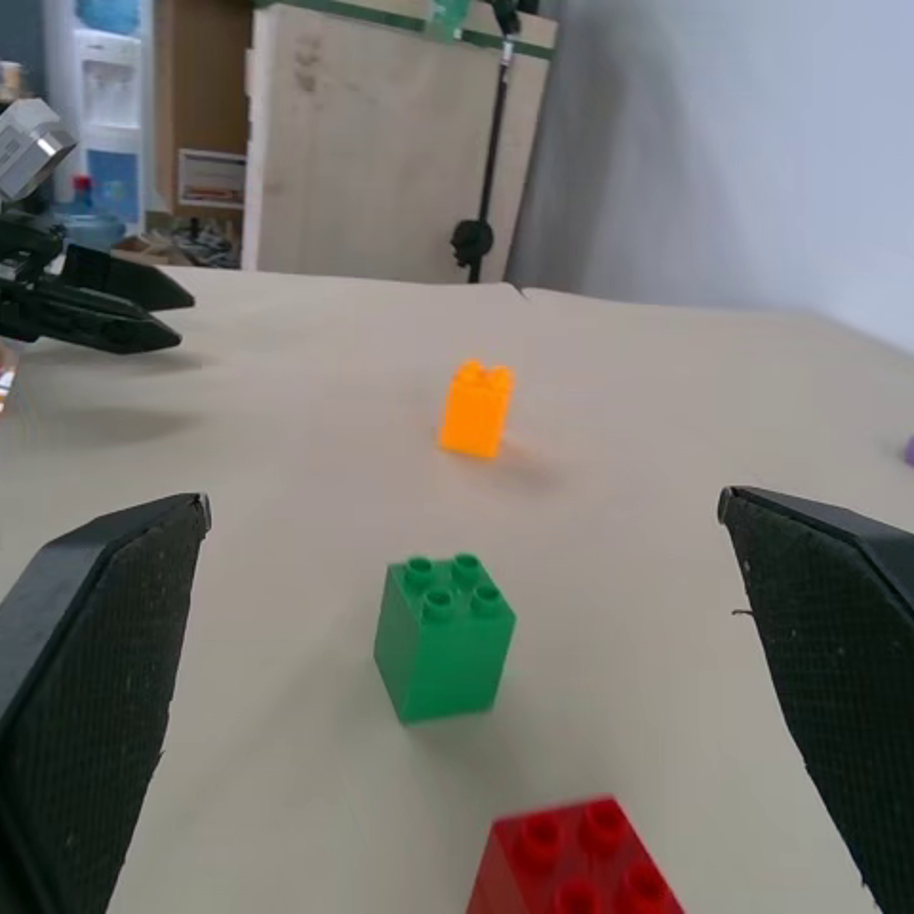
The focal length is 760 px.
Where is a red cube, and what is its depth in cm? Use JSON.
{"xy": [579, 857], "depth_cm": 15.7}
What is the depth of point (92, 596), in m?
0.069
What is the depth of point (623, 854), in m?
0.158
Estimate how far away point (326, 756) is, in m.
0.218
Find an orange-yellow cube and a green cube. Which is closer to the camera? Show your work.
Orange-yellow cube: at (473, 427), depth ≈ 40.2 cm
Green cube: at (442, 638), depth ≈ 22.3 cm
Comparison: 22.3 < 40.2
Closer: green cube
